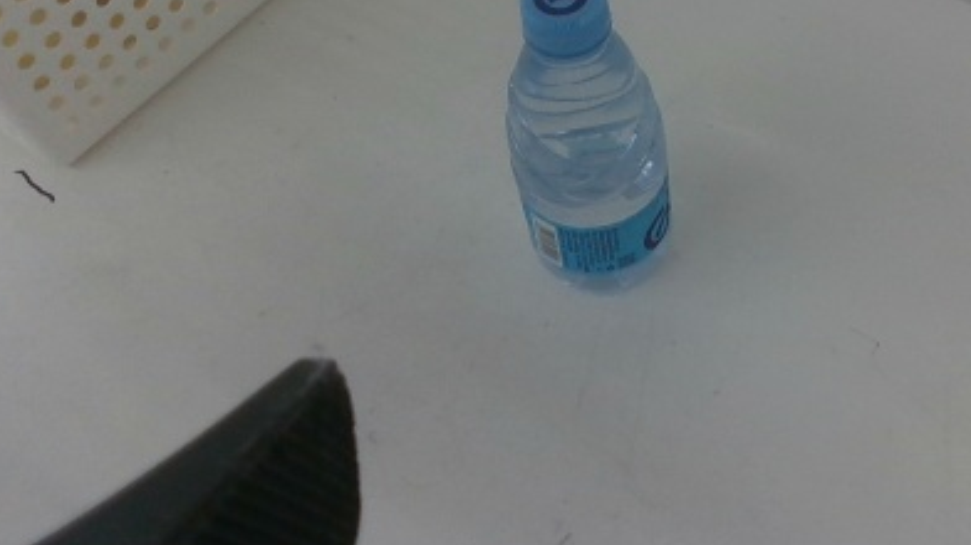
Which way is the bottle, left or right of the gripper jaws?
[A] right
[B] left

[B]

Estimate how much forward motion is left before the fingertips draw level with the bottle.
[A] 11.7 inches
[B] 5.6 inches
[C] 8.1 inches

[A]

